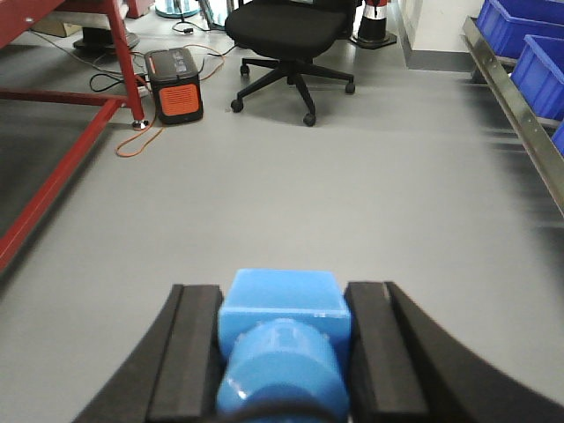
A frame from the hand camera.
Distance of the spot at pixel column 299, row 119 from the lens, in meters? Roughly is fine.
2.1
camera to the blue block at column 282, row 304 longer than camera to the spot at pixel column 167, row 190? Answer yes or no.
No
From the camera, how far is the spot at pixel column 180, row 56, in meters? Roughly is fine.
2.1
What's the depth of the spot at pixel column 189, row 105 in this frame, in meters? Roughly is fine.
2.0
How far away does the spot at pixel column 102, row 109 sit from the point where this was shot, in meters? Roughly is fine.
1.9
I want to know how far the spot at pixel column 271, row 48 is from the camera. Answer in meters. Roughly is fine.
1.9
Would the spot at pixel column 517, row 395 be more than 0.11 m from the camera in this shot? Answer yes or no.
No
